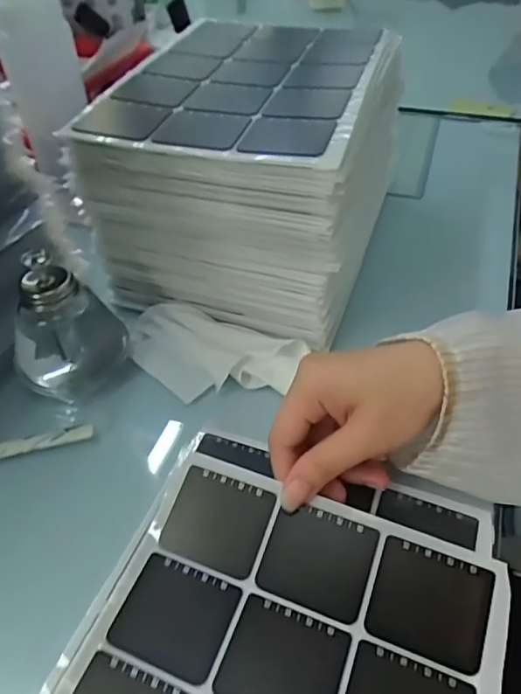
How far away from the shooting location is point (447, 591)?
0.882ft

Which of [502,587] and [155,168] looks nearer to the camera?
[502,587]

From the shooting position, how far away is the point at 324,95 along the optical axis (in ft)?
1.30

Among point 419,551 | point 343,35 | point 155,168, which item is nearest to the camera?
point 419,551

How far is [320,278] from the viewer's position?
0.37 meters

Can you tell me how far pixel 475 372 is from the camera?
0.915 feet

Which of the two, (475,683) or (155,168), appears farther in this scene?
(155,168)

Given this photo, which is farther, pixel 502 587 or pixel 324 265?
pixel 324 265

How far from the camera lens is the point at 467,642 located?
10.09 inches

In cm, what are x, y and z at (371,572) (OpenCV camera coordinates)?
(5.8, 11.7, 27.7)

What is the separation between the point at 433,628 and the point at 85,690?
17.0 cm

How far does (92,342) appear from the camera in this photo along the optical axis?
0.40 meters

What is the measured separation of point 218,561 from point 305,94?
333 millimetres

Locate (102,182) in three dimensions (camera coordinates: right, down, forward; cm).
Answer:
(-11.1, -11.6, 37.5)

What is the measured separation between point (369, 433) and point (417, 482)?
69mm

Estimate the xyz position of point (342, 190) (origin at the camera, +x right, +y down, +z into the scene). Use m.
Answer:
(0.049, -0.094, 0.319)

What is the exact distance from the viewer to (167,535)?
30.1 cm

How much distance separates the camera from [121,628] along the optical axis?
0.27 meters

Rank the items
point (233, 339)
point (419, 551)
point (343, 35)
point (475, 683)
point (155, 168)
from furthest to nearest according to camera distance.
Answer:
point (343, 35) → point (233, 339) → point (155, 168) → point (419, 551) → point (475, 683)

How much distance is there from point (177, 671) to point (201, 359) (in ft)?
0.68

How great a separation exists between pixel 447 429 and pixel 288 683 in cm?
14.6

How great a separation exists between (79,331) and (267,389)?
0.473 ft

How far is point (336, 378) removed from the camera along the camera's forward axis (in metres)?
0.28
